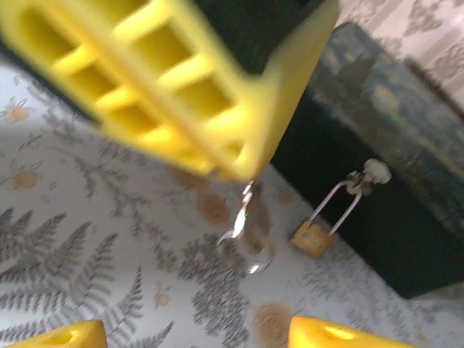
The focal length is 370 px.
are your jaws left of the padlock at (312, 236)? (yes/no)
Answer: Yes.
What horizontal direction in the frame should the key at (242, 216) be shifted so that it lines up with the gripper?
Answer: Left.
